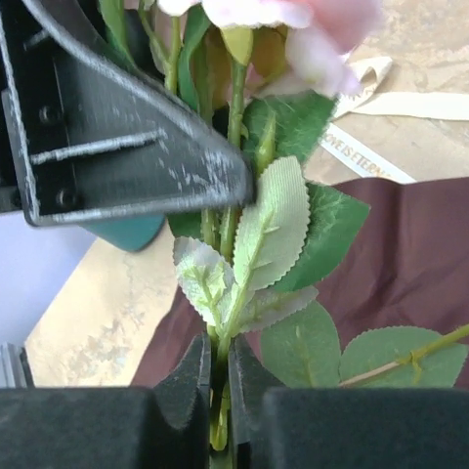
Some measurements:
If a hook dragged the maroon wrapping paper @ column 465, row 238 horizontally until it lined up with the picture's centre, would it move left or right?
Options: left | right
Answer: left
To centre the teal vase @ column 129, row 234, which direction would be counterproductive to pan, right or left?
Options: left | right
Answer: right
If the image were flipped top to bottom before planning, on which side, right or left, would the teal vase @ column 129, row 234 appear?
Options: right | left
Answer: left
